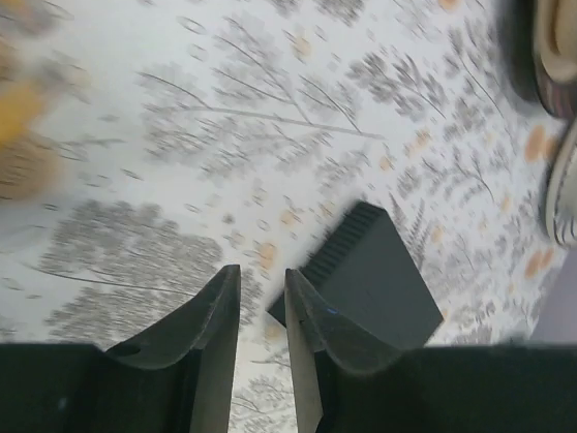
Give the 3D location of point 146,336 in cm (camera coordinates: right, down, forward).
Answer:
(-2.9, 2.5, 8.2)

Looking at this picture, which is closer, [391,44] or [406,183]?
[391,44]

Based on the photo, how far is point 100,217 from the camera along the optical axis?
18.0cm

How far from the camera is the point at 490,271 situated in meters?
0.45

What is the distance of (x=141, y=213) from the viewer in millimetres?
191

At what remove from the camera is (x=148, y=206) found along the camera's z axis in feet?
0.63

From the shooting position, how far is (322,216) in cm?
26.8

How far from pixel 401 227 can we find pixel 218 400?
0.27 m

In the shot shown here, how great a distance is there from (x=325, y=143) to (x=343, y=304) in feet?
0.35

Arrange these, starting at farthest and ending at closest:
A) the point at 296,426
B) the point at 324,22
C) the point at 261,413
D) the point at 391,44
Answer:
the point at 261,413 > the point at 391,44 > the point at 324,22 > the point at 296,426

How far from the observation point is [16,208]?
15.8 cm

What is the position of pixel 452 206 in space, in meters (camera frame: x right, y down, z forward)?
(0.143, -0.009, 0.363)

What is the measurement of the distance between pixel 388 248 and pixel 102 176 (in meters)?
0.19

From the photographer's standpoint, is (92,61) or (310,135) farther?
(310,135)

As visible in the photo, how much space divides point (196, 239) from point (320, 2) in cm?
14.2

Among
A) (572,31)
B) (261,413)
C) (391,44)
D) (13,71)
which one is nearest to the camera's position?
(13,71)

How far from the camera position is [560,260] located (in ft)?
1.93

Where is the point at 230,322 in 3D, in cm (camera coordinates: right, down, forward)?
(-1.4, 2.6, 9.8)

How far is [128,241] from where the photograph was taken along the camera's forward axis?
0.19 meters

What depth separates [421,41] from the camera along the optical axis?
0.28 meters

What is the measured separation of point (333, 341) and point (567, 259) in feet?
2.26

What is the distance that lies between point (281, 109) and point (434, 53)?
136mm

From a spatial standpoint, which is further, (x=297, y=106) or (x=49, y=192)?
(x=297, y=106)
